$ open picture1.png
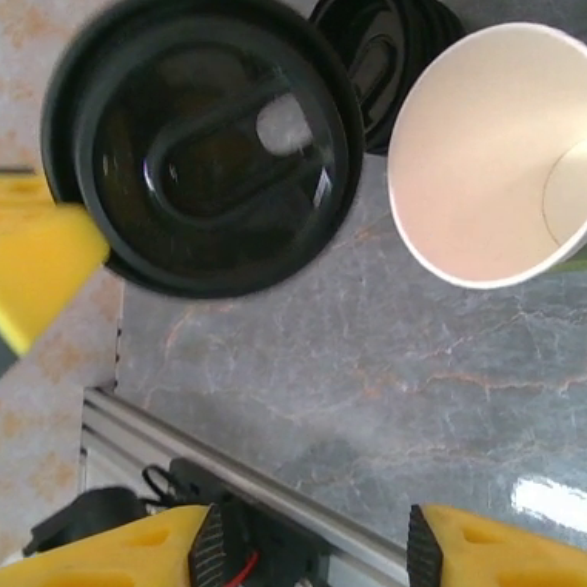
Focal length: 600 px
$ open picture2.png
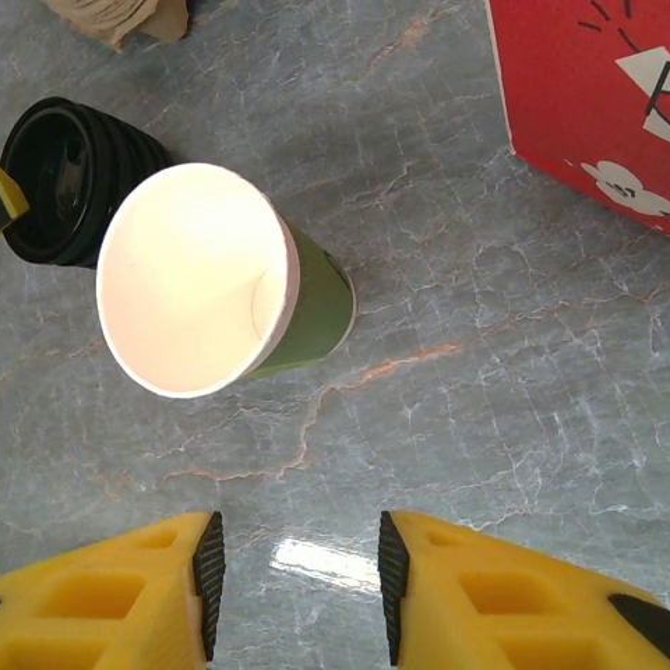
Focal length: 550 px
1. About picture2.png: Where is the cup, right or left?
Left
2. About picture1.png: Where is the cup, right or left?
Right
